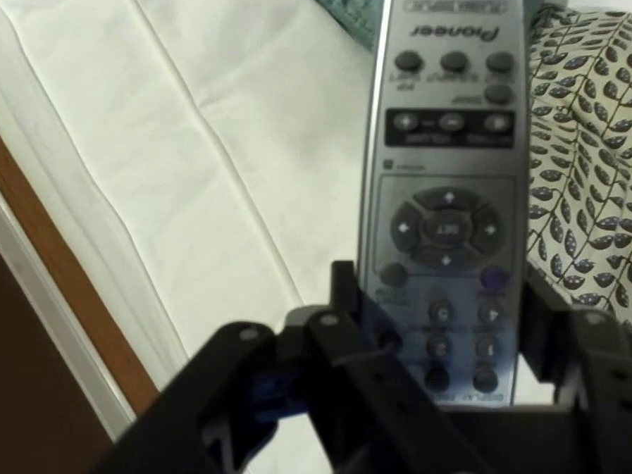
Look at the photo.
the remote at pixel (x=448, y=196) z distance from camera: 138 mm
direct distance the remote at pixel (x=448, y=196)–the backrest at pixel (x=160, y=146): 340 mm
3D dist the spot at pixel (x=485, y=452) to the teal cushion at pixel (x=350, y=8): 455 mm
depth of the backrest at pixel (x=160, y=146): 429 mm
